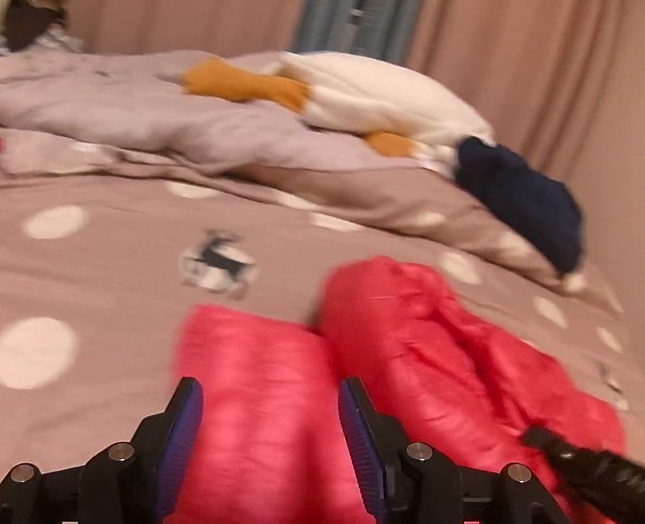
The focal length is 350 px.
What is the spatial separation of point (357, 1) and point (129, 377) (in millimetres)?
1277

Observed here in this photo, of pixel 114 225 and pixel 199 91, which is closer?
pixel 114 225

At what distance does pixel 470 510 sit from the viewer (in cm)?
6.3

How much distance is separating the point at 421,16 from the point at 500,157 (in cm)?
78.4

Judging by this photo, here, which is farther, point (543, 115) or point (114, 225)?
point (543, 115)

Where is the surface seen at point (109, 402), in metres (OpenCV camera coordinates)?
(-0.131, 0.086, 0.175)

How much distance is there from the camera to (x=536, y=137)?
1173 mm

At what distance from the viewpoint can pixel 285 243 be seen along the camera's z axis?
382mm

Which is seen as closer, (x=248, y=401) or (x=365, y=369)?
(x=248, y=401)

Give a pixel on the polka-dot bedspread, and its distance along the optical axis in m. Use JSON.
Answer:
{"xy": [50, 258], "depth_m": 0.248}

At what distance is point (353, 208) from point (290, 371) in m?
0.327

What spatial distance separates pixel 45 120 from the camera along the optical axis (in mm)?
429

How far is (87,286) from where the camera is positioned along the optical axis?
0.241 meters

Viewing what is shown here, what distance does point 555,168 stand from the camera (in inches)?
48.59

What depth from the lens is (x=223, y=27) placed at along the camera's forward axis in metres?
1.004

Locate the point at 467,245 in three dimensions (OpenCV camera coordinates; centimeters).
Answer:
(22.5, -2.9, 51.2)

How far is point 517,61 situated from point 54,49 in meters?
1.551

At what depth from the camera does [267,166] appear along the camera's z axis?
444 millimetres
